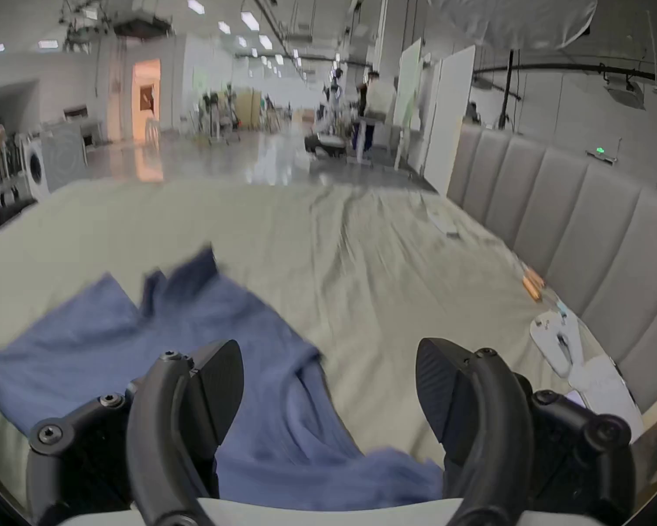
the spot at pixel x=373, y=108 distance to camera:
3.522 metres
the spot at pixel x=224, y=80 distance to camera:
5.420 metres
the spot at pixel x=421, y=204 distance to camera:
0.890 metres
